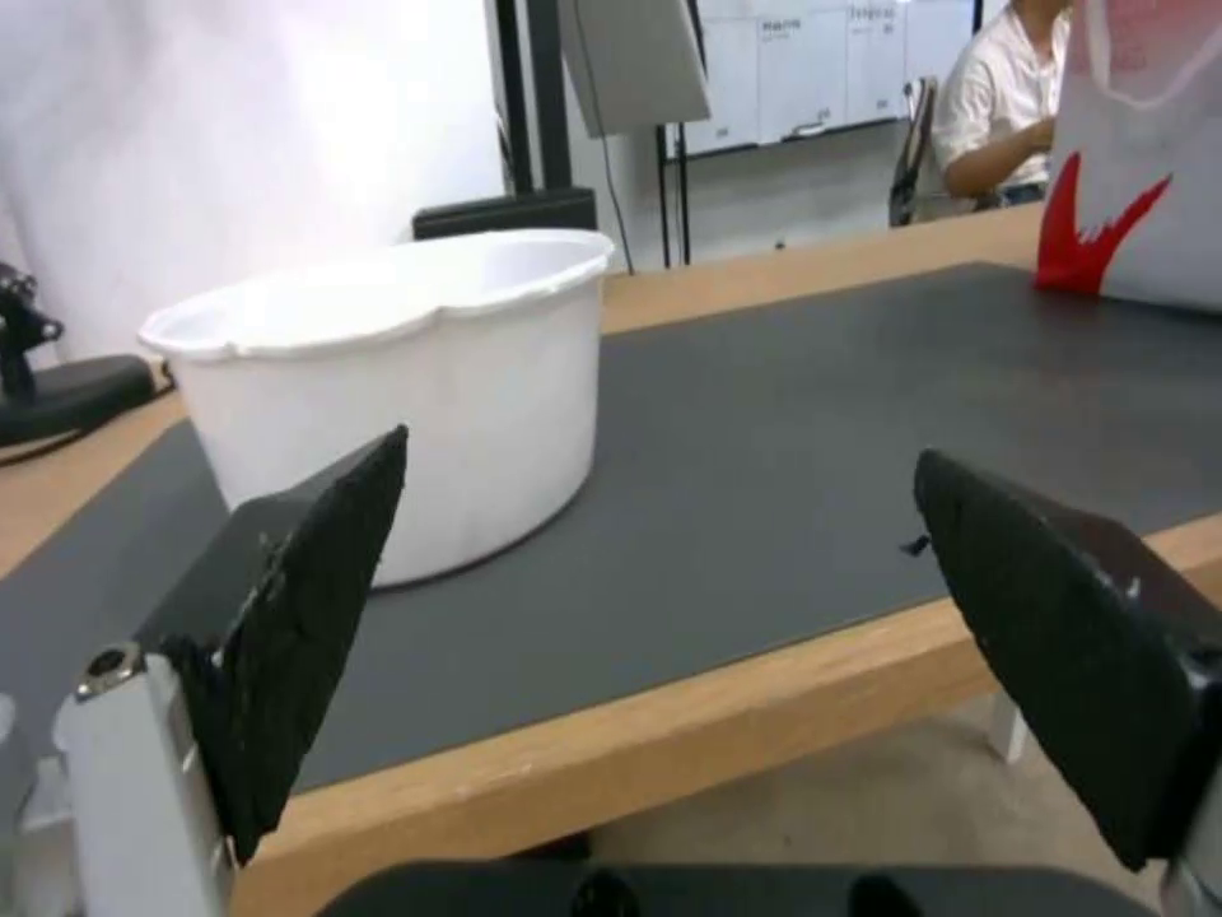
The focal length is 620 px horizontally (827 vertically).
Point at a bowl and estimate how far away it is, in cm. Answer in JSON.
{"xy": [406, 369], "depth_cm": 24.7}
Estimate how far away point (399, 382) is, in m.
0.248
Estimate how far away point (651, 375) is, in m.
0.487
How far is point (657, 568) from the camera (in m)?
0.279
